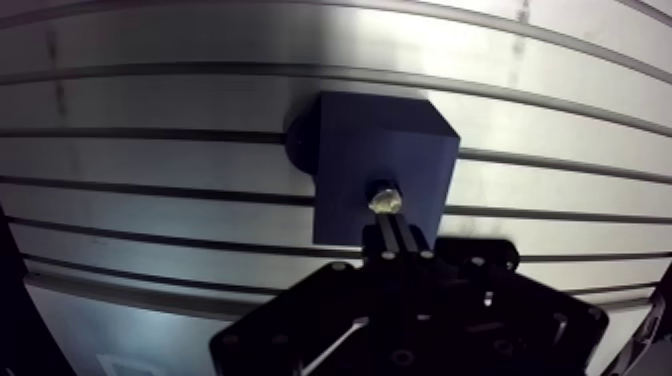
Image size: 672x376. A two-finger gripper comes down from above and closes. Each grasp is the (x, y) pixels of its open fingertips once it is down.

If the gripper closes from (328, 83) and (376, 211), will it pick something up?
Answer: Yes

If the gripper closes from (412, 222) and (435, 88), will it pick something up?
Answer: Yes

